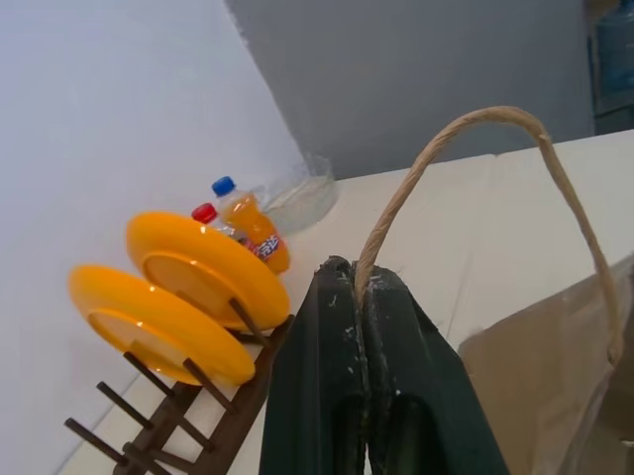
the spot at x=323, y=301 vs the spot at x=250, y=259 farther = The spot at x=250, y=259.
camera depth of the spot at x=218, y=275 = 37.7 cm.
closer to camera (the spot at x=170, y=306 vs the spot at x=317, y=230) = The spot at x=170, y=306.
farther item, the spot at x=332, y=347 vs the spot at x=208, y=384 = The spot at x=208, y=384.
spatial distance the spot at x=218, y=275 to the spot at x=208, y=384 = 10.0 cm.
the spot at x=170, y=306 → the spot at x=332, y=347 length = 27.7 cm.
